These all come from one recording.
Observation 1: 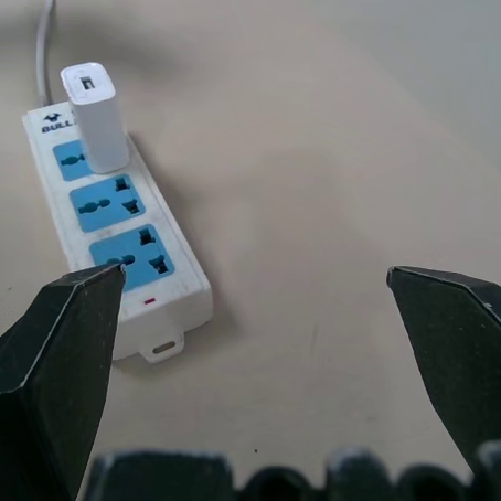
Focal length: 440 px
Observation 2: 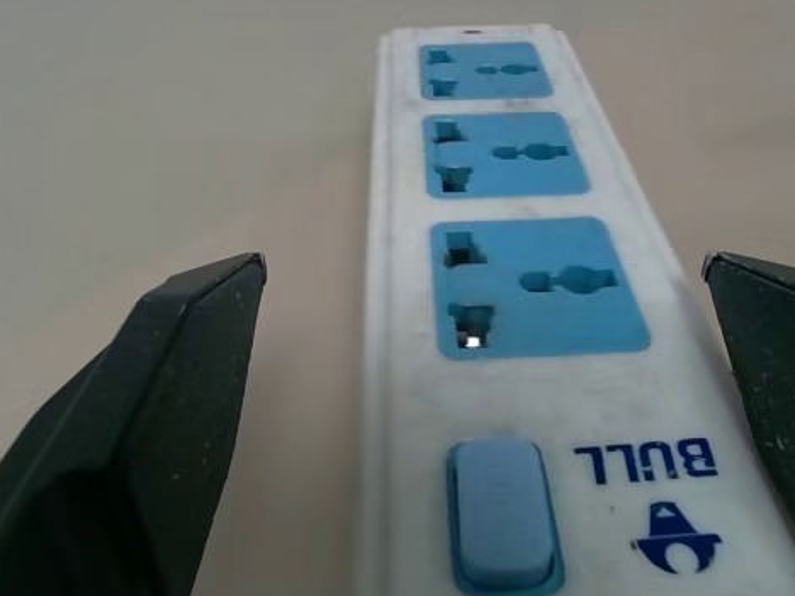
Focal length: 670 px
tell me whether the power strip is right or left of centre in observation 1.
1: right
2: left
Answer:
2
